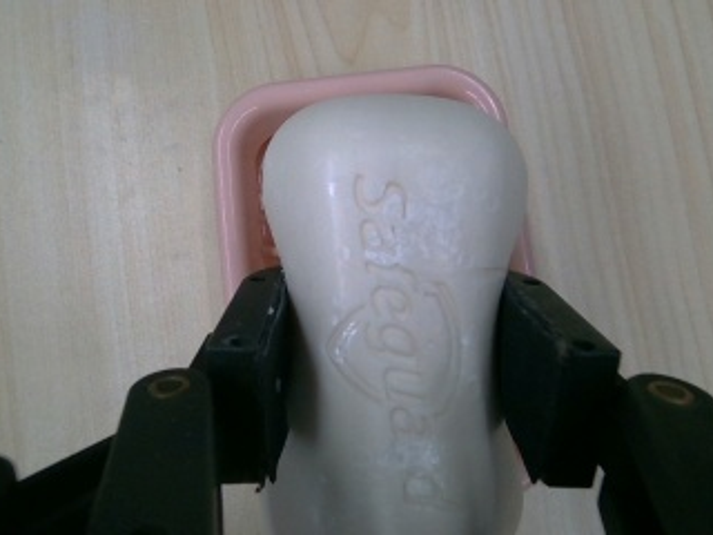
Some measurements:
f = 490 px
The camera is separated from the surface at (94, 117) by 6.6 in.
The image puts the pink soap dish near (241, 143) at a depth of 5.3 in.
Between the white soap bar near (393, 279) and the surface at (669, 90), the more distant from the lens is the surface at (669, 90).
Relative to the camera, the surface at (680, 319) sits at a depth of 6.6 in.
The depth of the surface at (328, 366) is 2.8 in.
